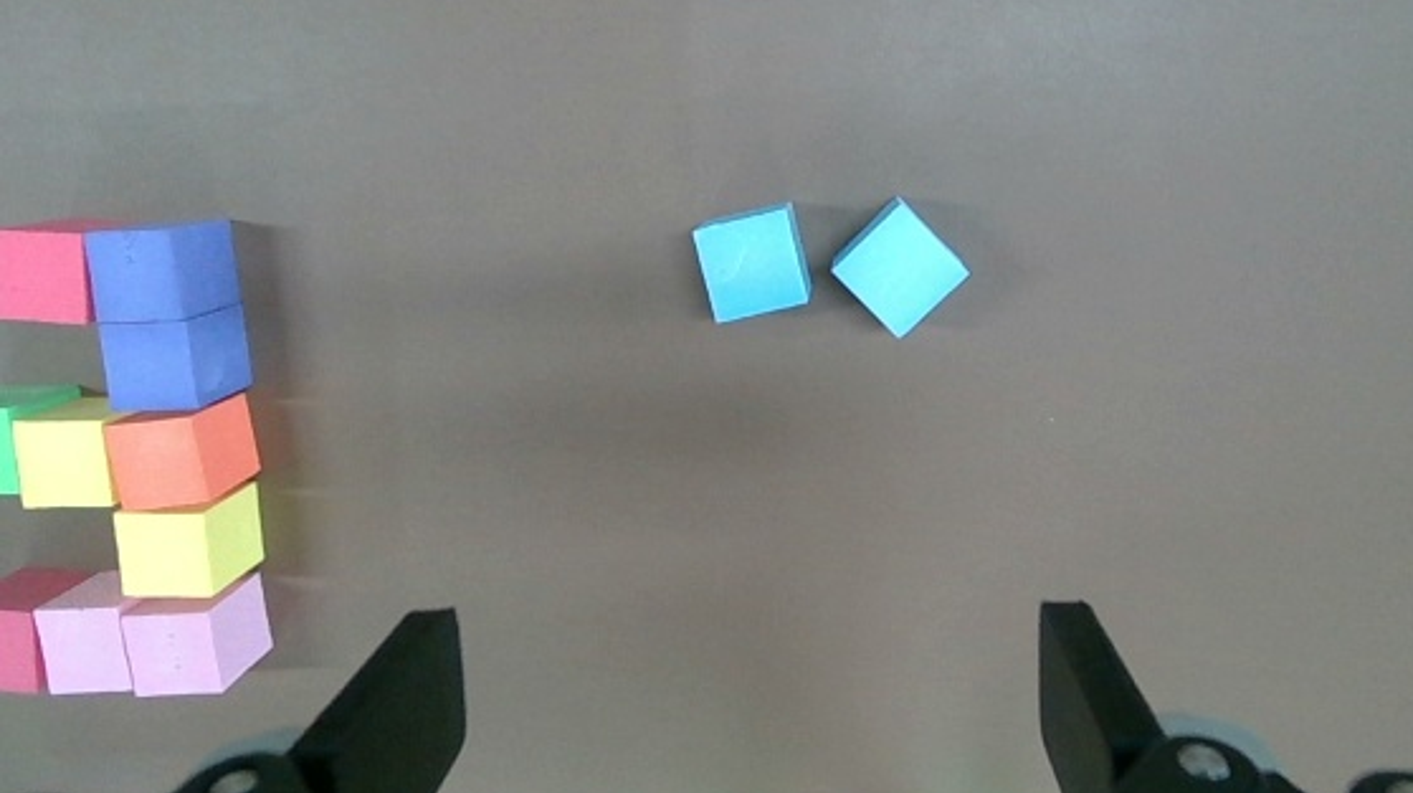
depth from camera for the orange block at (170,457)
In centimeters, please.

about 64.3 centimeters

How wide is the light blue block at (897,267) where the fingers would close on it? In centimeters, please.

about 6.4 centimeters

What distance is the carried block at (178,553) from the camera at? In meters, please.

about 0.653 meters

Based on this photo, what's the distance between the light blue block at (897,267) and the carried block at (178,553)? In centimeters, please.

about 51.9 centimeters

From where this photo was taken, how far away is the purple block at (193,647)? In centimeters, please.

about 66.1 centimeters

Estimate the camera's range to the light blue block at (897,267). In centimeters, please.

about 60.5 centimeters

